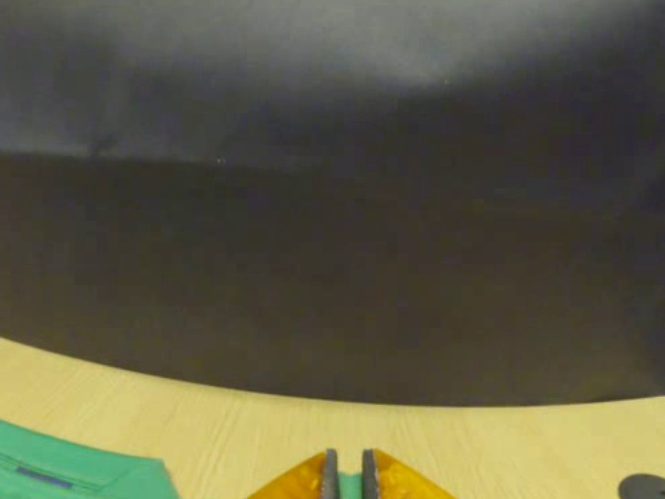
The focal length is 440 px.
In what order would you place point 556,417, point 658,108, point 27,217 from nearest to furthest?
point 658,108 < point 27,217 < point 556,417

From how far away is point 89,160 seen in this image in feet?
0.75

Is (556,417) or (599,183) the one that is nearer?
(599,183)

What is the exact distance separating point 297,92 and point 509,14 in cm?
13.6

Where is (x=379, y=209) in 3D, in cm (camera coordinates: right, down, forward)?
(2.6, -2.6, 24.1)

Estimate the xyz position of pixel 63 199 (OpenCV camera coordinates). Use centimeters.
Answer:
(-17.4, -3.8, 23.7)

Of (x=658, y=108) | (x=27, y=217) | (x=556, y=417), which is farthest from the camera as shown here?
(x=556, y=417)

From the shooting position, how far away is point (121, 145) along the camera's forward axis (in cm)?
22.5

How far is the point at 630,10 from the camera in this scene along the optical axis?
0.19 metres

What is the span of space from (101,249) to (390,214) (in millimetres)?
184

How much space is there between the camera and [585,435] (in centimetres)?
26.6

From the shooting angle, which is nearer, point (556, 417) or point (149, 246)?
point (149, 246)

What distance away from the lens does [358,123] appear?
8.73 inches

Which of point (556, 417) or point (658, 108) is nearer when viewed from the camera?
point (658, 108)

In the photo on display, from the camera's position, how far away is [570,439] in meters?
0.26

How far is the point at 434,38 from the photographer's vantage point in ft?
0.68

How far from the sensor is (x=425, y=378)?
11.59 inches

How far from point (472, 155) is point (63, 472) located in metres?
0.31

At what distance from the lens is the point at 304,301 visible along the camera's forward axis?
26.6 centimetres

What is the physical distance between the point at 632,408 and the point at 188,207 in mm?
411

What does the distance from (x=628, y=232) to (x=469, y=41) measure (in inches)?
6.92

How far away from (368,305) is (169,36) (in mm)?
225

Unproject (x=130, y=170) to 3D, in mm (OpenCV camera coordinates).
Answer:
(-119, -54, 230)
